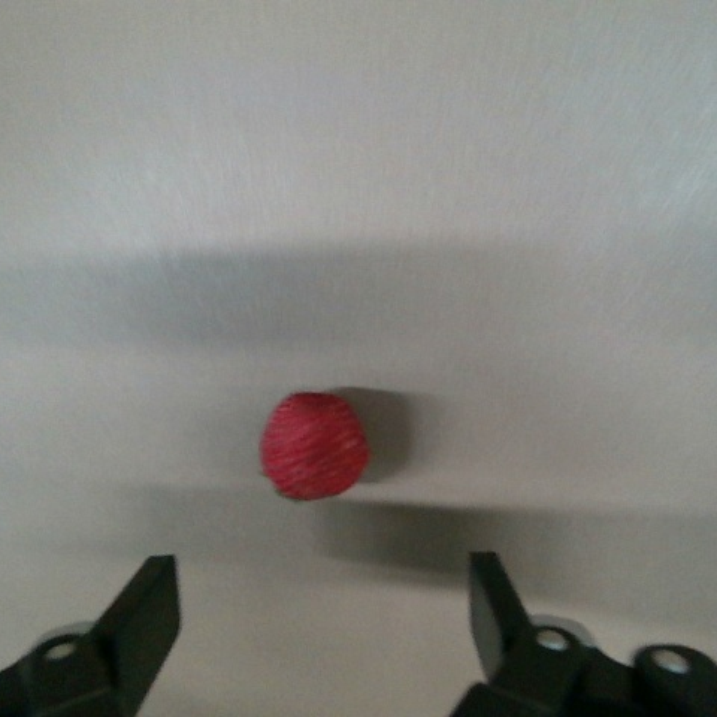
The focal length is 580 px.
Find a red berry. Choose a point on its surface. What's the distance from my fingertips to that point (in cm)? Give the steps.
Where the fingertips would meet: at (324, 571), depth ≈ 16.4 cm
Red berry: at (314, 448), depth ≈ 15.8 cm
Ahead = object depth − fingertip depth = 15.8 − 16.4 = -0.6 cm
Right of the fingertips ≈ -0.2 cm
Down from the fingertips ≈ -3.6 cm
Distance = √(ahead² + right² + down²) = √((-0.6)² + (-0.2)² + (-3.6)²) = 3.7 cm
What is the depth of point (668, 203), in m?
0.14
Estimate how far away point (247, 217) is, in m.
0.17
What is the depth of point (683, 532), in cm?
16.2
